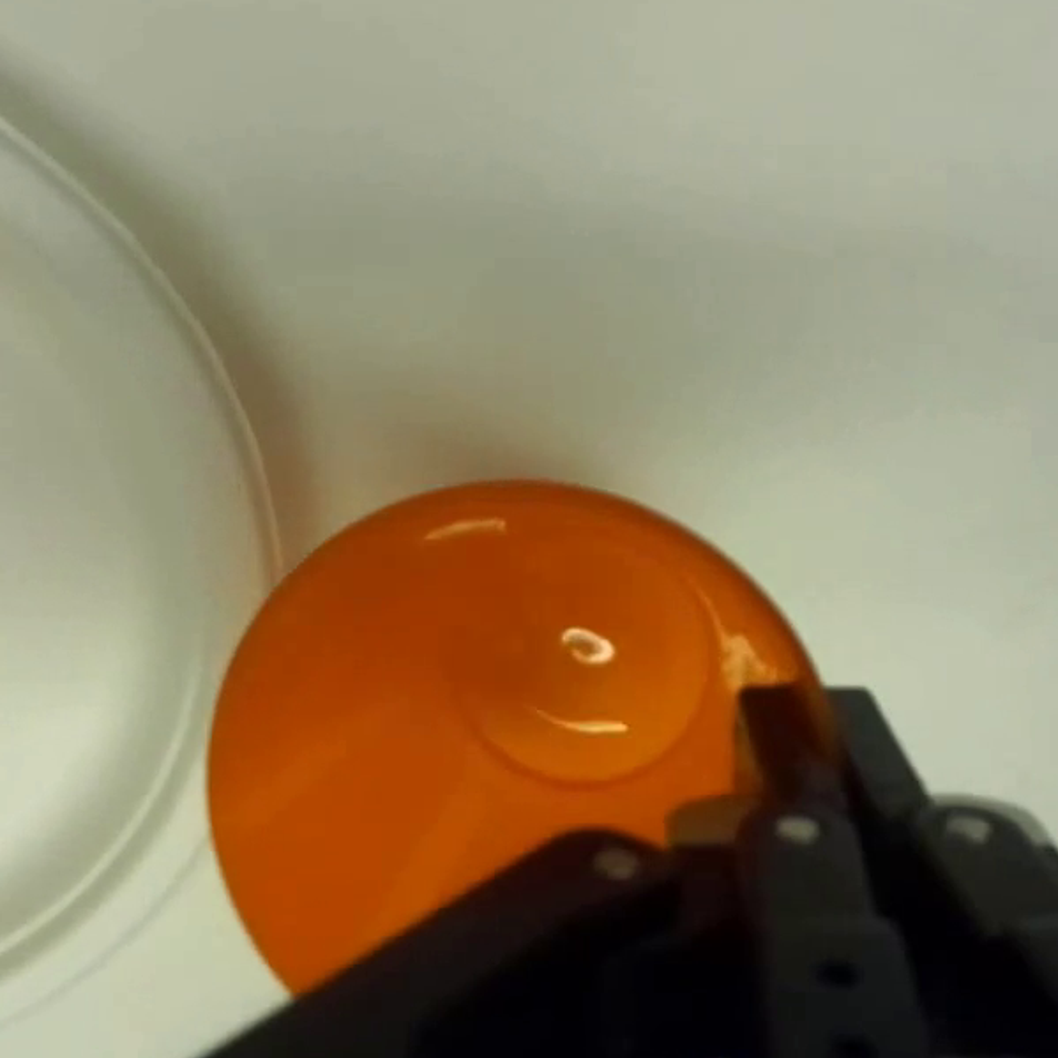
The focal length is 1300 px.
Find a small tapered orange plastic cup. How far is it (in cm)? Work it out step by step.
Pixel: (465, 717)
Opposite edges: (208, 805), (750, 582)
Apparent size = √((750 − 208)² + (805 − 582)²) = 586 px
True size ≈ 7.9 cm
Depth = focal length × true size / apparent size = 1300 × 7.9 / 586 = 17.5 cm
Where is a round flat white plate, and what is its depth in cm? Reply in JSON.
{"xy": [4, 717], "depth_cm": 23.0}
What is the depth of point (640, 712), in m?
0.181
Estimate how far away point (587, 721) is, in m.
0.181
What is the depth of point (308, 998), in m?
0.102
